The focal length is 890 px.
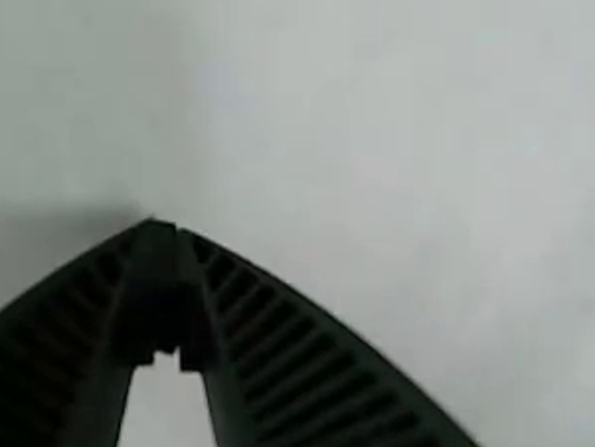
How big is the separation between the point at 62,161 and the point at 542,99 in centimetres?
6.3

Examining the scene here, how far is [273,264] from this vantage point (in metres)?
0.127

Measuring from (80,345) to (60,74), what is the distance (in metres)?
0.035

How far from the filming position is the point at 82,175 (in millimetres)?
120

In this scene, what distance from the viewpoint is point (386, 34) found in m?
0.111

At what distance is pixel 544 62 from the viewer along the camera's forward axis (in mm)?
114

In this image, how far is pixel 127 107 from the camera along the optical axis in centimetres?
11.5

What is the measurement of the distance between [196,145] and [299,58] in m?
0.018

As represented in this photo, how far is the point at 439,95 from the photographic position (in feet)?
0.379

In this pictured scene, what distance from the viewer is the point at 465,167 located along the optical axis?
0.121 meters

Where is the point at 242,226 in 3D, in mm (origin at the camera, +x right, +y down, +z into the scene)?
(-8, 0, 124)

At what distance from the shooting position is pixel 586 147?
0.393 ft

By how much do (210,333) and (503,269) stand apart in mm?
46

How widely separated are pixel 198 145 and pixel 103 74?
0.052ft

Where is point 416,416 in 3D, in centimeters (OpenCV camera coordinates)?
(1.2, 1.9, 9.3)

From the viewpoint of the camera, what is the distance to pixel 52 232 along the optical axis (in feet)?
0.406

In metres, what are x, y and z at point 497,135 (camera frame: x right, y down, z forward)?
(0.026, -0.012, 0.119)
